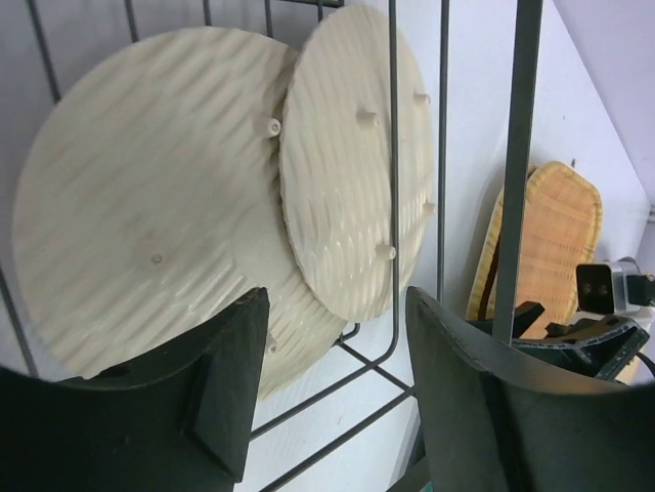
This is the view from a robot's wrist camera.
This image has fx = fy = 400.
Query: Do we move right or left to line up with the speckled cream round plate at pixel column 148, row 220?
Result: The speckled cream round plate at pixel column 148, row 220 is positioned to the gripper's left.
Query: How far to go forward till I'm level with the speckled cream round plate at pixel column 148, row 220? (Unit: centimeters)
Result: Projected onto the approach axis, the distance from the fingertips to the speckled cream round plate at pixel column 148, row 220 comes to 2.1 centimeters.
